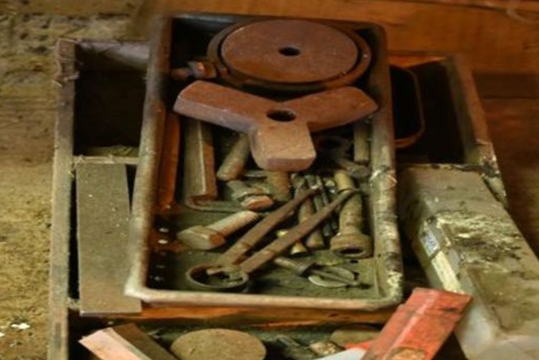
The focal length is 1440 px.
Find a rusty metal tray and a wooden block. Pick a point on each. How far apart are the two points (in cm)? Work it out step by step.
Rusty metal tray: pixel (279, 290), depth ≈ 94.6 cm
Wooden block: pixel (102, 237), depth ≈ 96.3 cm
Gap in the image plane ≈ 12.5 cm
Depth gap = 96.3 − 94.6 = 1.7 cm
Straight-line distance = √(gap in the image plane² + depth gap²) = √(12.5² + 1.7²) = 12.6 cm
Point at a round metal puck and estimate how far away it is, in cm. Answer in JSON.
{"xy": [289, 54], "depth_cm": 106.5}
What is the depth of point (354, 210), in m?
0.993
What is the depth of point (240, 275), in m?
0.938
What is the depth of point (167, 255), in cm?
95.0
